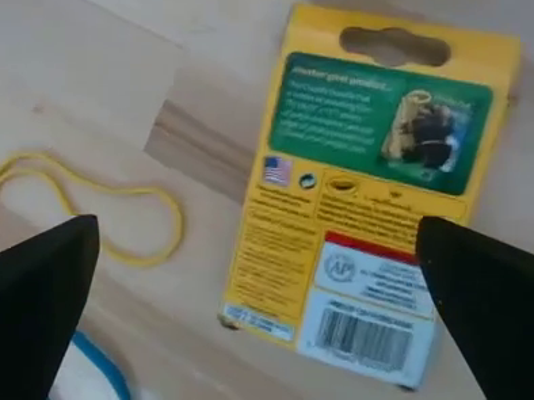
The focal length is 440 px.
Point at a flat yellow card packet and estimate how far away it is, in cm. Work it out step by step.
Position in the image: (372, 183)
Endpoints: (318, 358), (410, 22)
Apparent size = √((410 - 318)² + (358 - 22)²) = 348 px
Actual size ≈ 11.5 cm
Depth = focal length · actual size / apparent size = 440 · 11.5 / 348 = 14.5 cm
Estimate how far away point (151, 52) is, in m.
0.17
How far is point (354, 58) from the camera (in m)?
0.14
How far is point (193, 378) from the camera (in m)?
0.18
